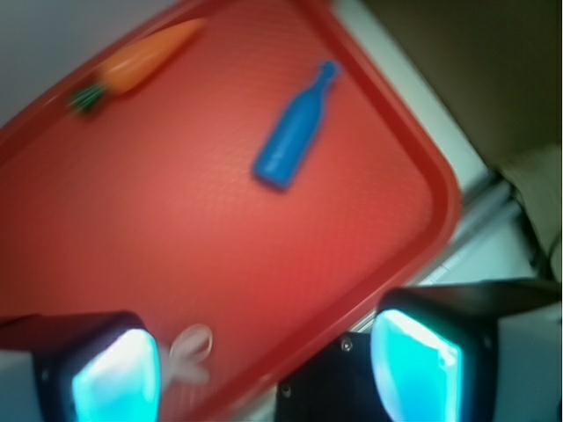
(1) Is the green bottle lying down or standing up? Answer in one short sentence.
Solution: The bottle is blue, not green, and it is lying down.
(2) In terms of distance to the camera, which is greater: the surface at 227,13 or the surface at 49,33?
Solution: The surface at 227,13.
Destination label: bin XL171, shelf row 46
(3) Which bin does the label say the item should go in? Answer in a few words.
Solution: Bin XL171
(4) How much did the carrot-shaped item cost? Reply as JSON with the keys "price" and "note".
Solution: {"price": null, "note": "The price can't be told from the photo."}
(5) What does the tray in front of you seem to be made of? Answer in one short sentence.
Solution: It seems to be made of plastic.
(6) Give the 3D distance separating the surface at 69,201 and the surface at 49,33. [centimeters] No need to be exact. Say it as you would aloud.
Solution: Fourteen centimetres.
